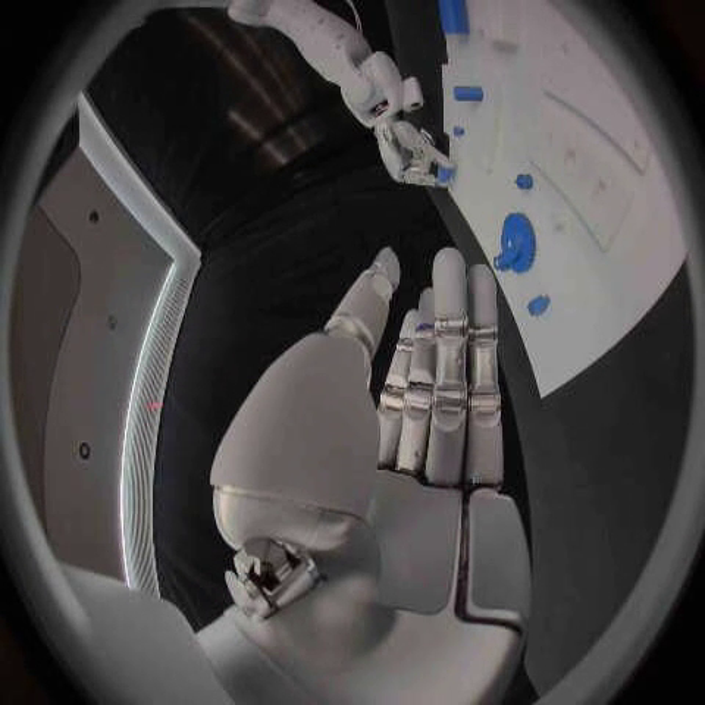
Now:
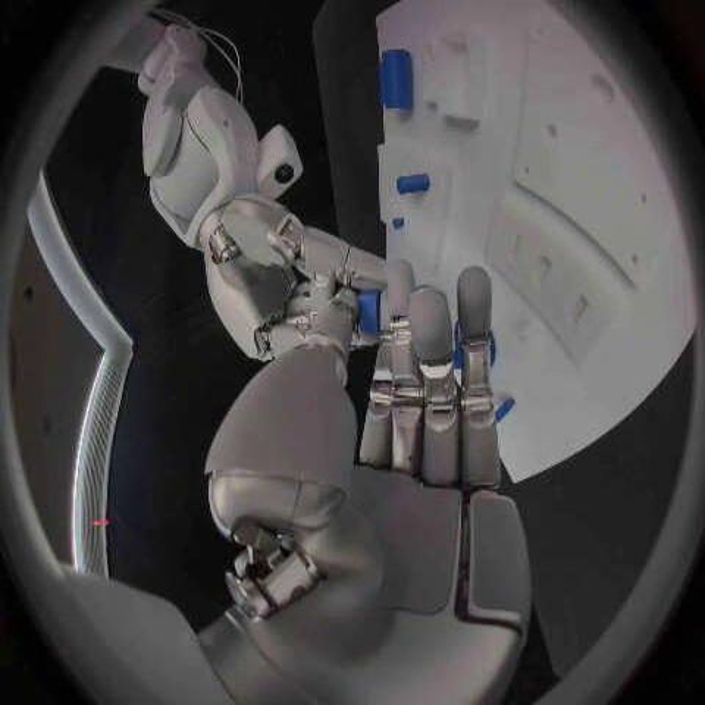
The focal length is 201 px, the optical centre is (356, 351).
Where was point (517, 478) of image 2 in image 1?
[545, 390]
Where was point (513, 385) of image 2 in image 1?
[549, 283]
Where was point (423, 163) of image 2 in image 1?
[478, 80]
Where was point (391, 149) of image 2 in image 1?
[452, 67]
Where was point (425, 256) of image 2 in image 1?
[480, 161]
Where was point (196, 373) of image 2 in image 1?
[263, 273]
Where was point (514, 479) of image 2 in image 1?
[542, 392]
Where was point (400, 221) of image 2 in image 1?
[460, 129]
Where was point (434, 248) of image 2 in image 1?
[486, 153]
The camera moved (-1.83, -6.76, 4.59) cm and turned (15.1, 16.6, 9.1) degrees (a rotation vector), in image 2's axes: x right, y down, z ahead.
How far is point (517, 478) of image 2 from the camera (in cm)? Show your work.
In image 1: (545, 390)
Lens distortion: too large to triangulate
Depth by eye ≈ 18.4 cm
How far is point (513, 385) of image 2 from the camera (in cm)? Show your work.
In image 1: (549, 283)
Lens distortion: too large to triangulate
Depth by eye ≈ 17.4 cm
